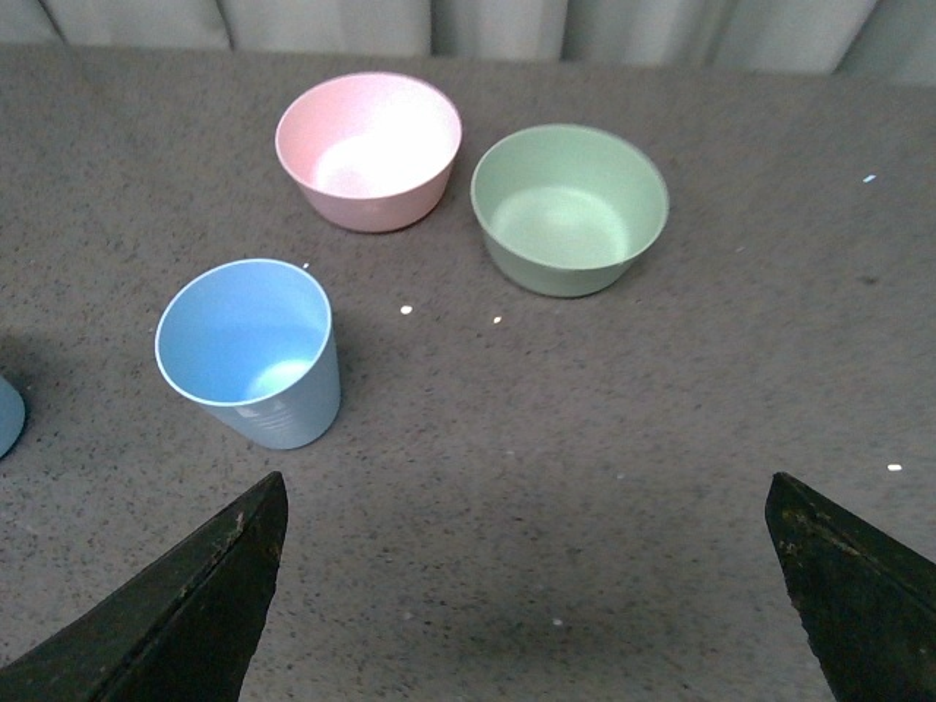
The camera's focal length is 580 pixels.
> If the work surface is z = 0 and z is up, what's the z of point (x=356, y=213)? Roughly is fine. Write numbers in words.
One inch.
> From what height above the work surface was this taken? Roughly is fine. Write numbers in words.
Twelve inches.
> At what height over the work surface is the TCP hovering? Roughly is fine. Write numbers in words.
Eight inches.
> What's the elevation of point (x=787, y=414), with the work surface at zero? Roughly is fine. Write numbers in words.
Zero inches.
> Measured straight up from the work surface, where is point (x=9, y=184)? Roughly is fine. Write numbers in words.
Zero inches.
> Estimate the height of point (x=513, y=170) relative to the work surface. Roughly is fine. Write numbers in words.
One inch.
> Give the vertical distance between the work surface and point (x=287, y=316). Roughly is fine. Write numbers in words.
Two inches.
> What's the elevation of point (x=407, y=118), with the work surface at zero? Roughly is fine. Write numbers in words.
One inch.
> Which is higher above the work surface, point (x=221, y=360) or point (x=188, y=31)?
Point (x=221, y=360).
